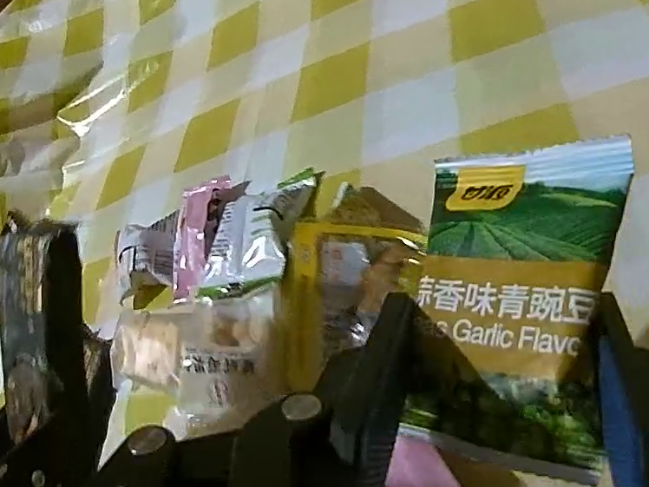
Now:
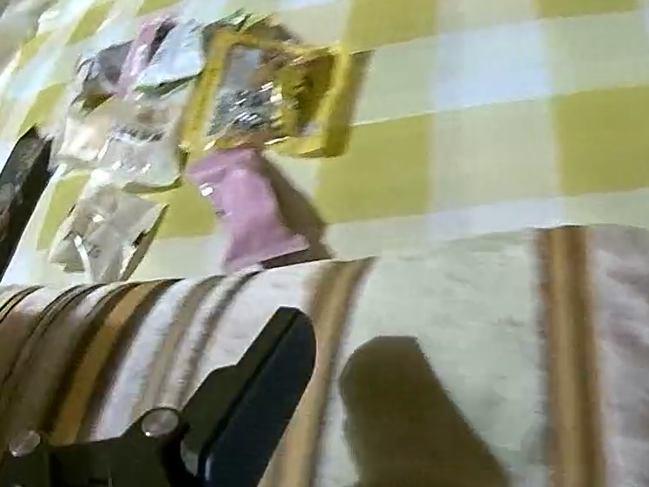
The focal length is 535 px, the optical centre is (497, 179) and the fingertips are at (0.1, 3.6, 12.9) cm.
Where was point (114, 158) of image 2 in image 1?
[197, 395]
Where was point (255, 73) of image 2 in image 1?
[365, 279]
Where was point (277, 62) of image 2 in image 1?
[392, 261]
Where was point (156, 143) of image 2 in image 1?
[249, 377]
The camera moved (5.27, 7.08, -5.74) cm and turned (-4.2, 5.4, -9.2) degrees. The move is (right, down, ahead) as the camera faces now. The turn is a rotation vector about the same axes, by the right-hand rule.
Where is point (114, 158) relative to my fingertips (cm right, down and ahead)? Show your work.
Match in image 1: (197, 395)
Lens distortion: too large to triangulate
Depth ~ 25.1 cm
Right of the camera ~ -22.1 cm
Down from the camera ~ -1.2 cm
Offset = (right, down, depth) - fingertips = (-22.1, -1.2, 25.1) - (0.1, 3.6, 12.9) = (-22.2, -4.8, 12.2) cm
Between the fingers? no
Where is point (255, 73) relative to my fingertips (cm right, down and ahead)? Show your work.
Match in image 1: (365, 279)
Lens distortion: too large to triangulate
Depth ~ 25.9 cm
Right of the camera ~ -12.9 cm
Down from the camera ~ -5.6 cm
Offset = (right, down, depth) - fingertips = (-12.9, -5.6, 25.9) - (0.1, 3.6, 12.9) = (-13.0, -9.2, 13.0) cm
Between the fingers? no
